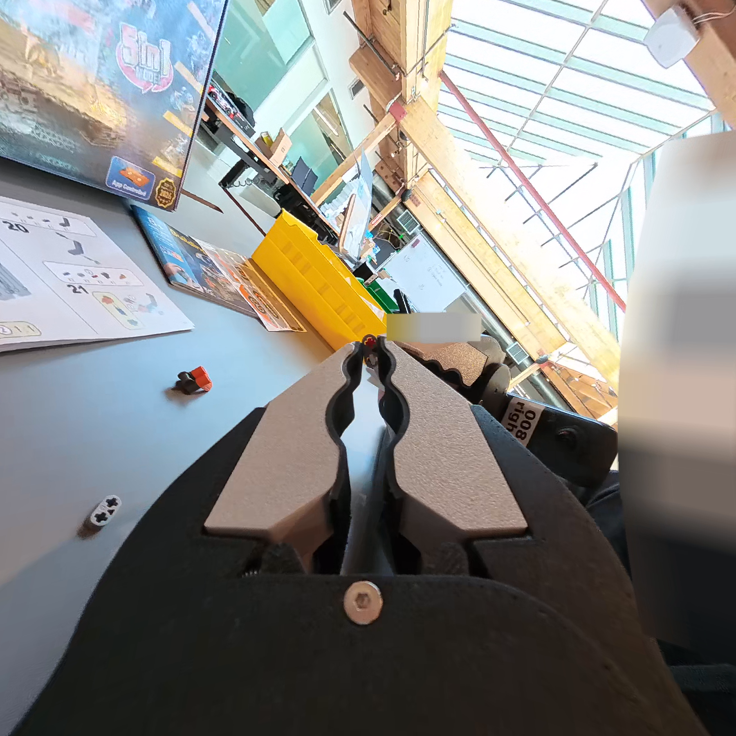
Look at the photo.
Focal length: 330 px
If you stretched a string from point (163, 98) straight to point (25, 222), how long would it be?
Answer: Around 7.0 inches.
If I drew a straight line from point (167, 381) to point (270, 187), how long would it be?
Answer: Around 223.8 inches.
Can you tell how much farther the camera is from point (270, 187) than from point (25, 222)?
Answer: Around 189.3 inches.
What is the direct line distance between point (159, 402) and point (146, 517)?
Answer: Around 6.7 inches.
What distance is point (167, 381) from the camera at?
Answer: Around 9.1 inches.
